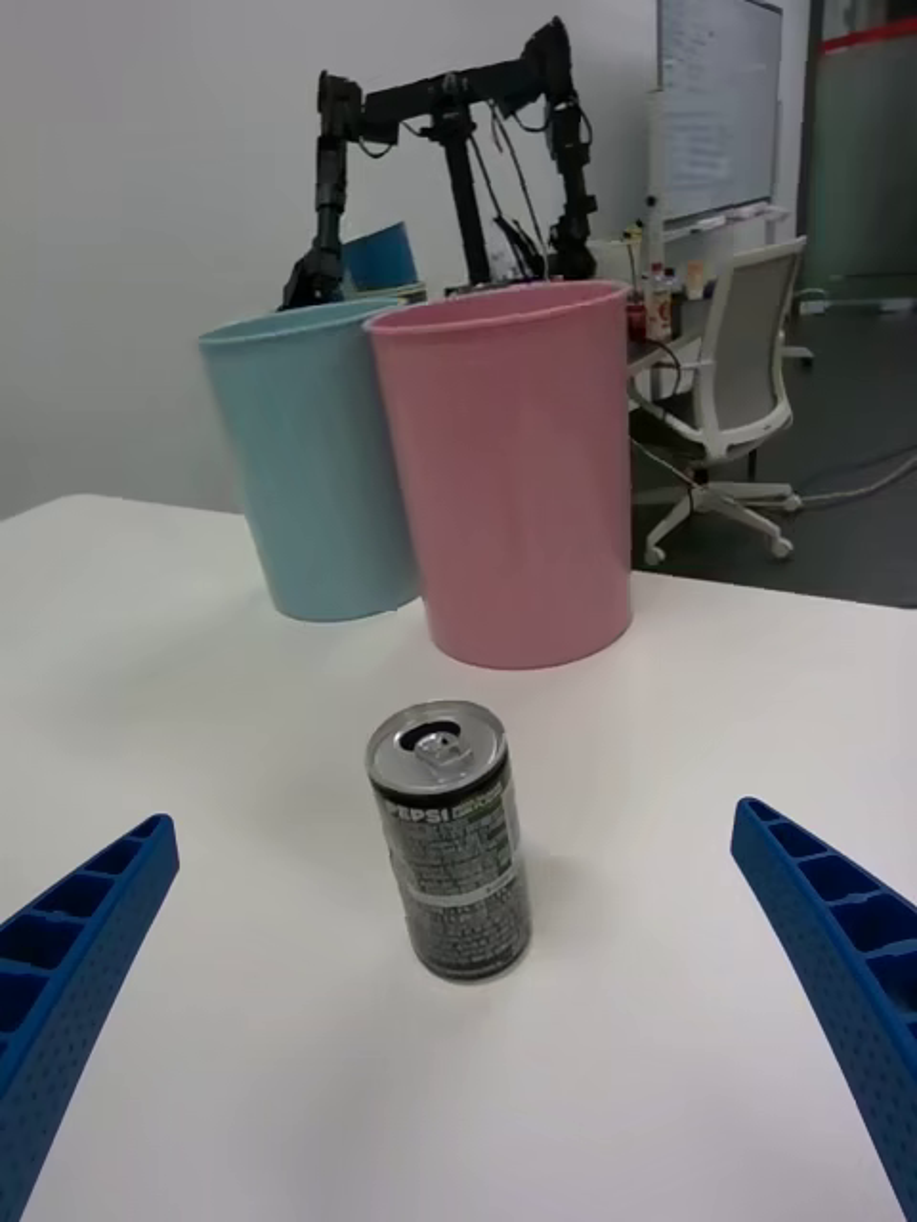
Quick check: width of the can?
A. 2.9 centimetres
B. 14.6 centimetres
C. 4.9 centimetres
D. 8.5 centimetres
Answer:
C
what length is the can
A. 16.0 centimetres
B. 22.9 centimetres
C. 11.2 centimetres
Answer:
C
